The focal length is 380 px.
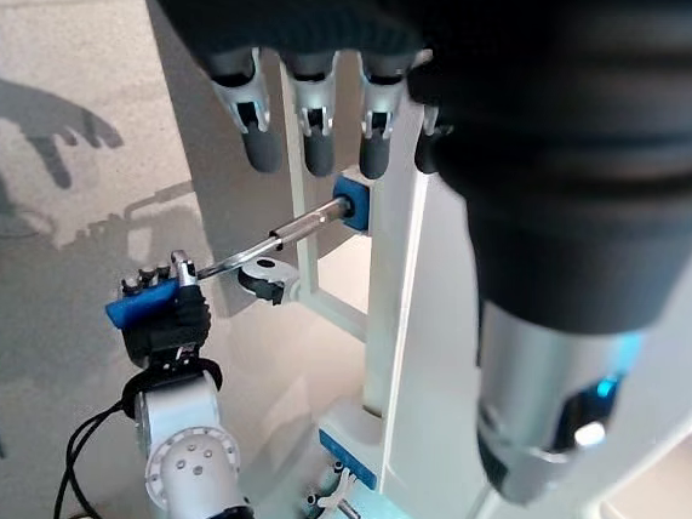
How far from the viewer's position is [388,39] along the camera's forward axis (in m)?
0.063

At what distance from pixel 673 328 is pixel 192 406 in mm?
314

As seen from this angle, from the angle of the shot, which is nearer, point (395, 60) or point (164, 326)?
point (395, 60)

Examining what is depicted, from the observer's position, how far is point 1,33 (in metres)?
0.443

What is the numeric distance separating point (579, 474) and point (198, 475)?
267 millimetres

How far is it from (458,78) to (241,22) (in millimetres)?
39

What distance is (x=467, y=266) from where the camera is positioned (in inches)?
9.80

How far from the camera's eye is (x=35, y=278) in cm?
53.4

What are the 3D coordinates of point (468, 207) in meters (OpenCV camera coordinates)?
(0.020, -0.008, 0.063)

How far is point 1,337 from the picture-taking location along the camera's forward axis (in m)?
0.532

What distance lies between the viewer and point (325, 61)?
0.138 metres

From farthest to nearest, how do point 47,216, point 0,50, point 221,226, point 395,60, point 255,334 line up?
point 255,334 > point 221,226 > point 47,216 > point 0,50 > point 395,60

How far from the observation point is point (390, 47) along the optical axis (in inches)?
2.58

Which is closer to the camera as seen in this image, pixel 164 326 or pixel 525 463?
pixel 525 463

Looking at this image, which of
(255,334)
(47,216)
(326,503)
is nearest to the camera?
(47,216)

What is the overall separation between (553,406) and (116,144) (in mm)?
619

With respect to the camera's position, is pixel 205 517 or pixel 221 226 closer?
pixel 205 517

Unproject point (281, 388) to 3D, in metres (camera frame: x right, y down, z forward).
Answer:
(-0.180, 0.363, 1.038)

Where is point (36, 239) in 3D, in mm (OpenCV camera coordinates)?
(-413, -25, 521)

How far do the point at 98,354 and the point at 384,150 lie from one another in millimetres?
647

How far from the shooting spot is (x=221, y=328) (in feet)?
2.611

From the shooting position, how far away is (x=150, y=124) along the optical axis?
0.566m

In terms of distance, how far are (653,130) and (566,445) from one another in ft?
0.193
